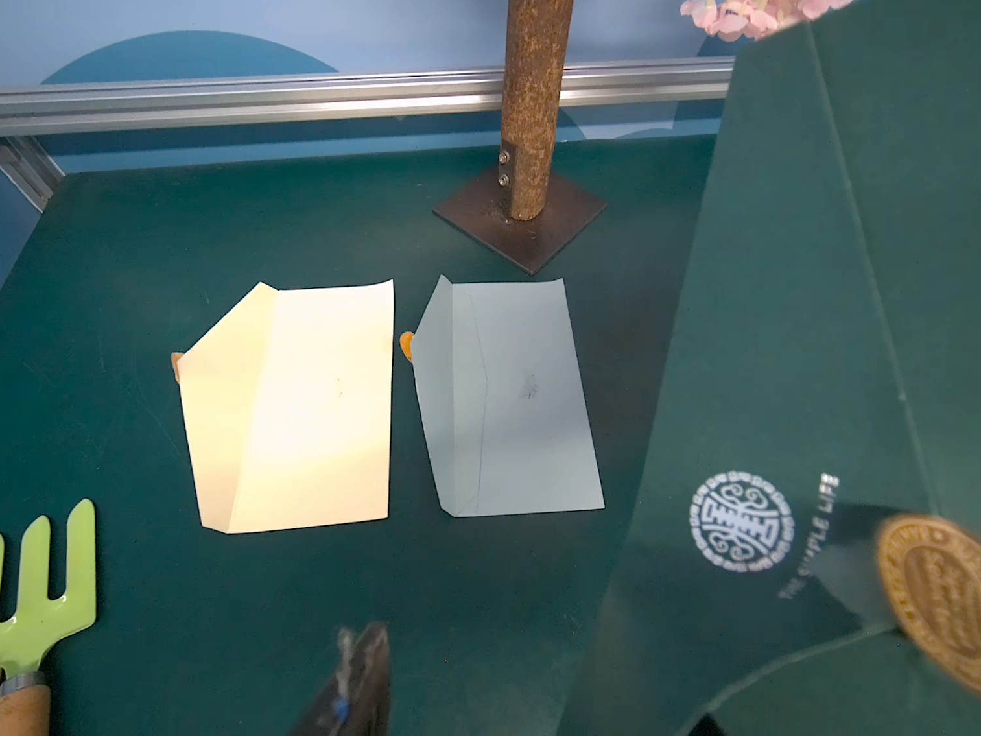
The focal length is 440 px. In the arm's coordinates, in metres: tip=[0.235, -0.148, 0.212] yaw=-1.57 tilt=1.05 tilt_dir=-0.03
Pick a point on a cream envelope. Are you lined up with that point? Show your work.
Cream envelope: pixel (283, 377)
Going straight down, the gripper lands at: (487, 665)
Error right in the picture ≈ -0.171 m
Error up in the picture ≈ 0.190 m
Picture right, in the arm's axes = (cos(yaw), sin(yaw)) = (cos(-1.57), sin(-1.57)) = (0.001, -1.000)
Picture up, in the arm's axes = (-sin(yaw), cos(yaw)) = (1.000, 0.001)
Move = error right × picture right + error up × picture up = -0.171 × (0.001, -1.000) + 0.190 × (1.000, 0.001) = (0.190, 0.171) m
Target = tip + move = (0.235, -0.148) + (0.190, 0.171) = (0.425, 0.023) m
Length of the move = √(0.190² + 0.171²) = 0.256 m
Lined up (within 0.02 m)? 0.256 ≥ 0.02, so no
